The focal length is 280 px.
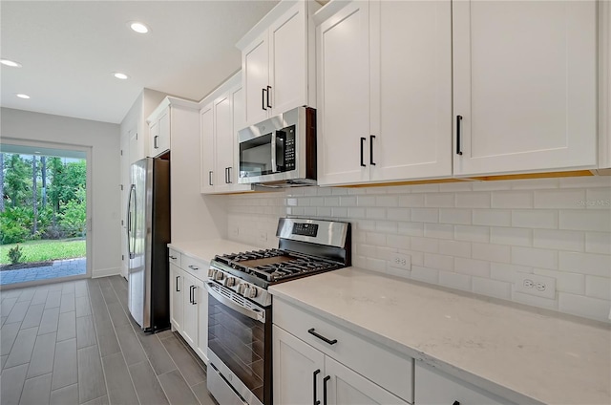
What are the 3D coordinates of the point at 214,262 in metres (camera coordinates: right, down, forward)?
(-0.66, 0.43, 2.03)

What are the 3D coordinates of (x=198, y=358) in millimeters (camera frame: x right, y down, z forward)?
(-936, 1361, 2432)

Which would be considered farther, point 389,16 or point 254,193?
point 254,193

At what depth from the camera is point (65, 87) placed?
3553mm

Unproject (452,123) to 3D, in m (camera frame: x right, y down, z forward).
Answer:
(0.58, -0.31, 1.10)

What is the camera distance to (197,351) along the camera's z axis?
7.77 feet

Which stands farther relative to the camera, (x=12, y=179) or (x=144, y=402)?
(x=12, y=179)

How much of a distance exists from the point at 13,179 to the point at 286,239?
16.7 feet

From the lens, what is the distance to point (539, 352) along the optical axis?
2.67 feet

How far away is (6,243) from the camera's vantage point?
4492mm

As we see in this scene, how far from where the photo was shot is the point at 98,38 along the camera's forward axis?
2496 mm

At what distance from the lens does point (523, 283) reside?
46.6 inches

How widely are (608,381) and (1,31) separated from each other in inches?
166

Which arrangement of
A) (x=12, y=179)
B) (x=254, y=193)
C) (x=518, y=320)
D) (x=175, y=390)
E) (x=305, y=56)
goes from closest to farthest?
(x=518, y=320) < (x=305, y=56) < (x=175, y=390) < (x=254, y=193) < (x=12, y=179)

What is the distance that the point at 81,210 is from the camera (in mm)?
5000

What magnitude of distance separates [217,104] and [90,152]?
11.8 ft

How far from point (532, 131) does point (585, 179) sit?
1.12 feet

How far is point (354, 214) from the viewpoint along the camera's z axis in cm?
188

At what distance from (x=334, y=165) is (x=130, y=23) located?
214 cm

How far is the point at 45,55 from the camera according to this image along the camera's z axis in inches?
110

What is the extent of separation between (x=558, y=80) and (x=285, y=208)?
6.38ft

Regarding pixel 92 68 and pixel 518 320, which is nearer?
pixel 518 320

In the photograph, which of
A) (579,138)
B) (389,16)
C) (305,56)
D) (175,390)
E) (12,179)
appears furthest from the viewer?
(12,179)
